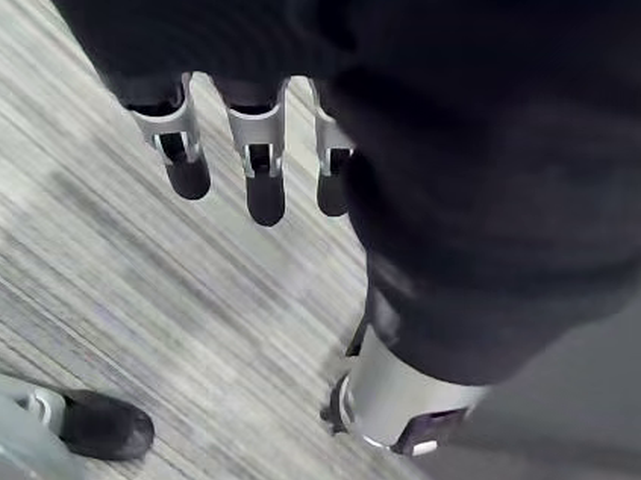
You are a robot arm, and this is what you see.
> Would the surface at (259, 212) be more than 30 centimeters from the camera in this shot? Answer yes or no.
No
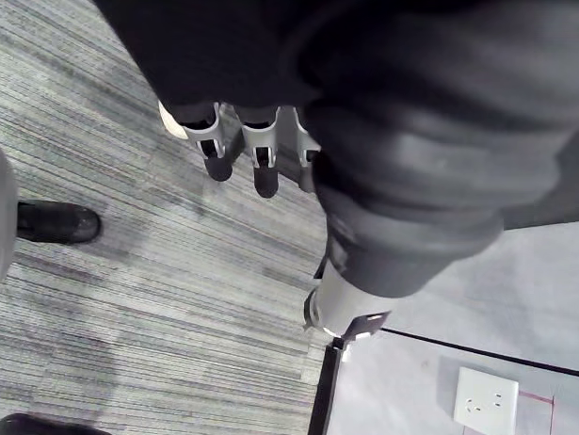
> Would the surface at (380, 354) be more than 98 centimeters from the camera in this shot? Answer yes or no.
No
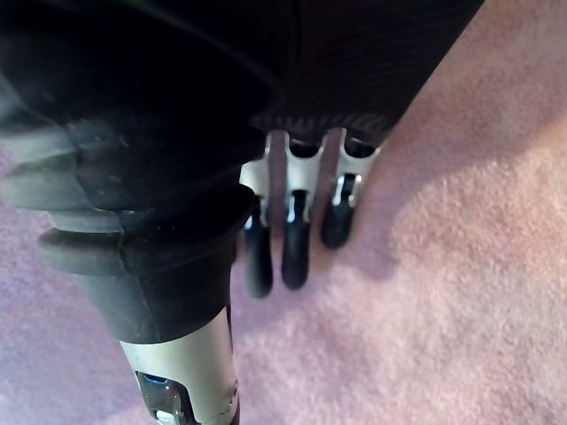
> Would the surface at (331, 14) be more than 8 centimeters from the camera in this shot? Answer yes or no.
No
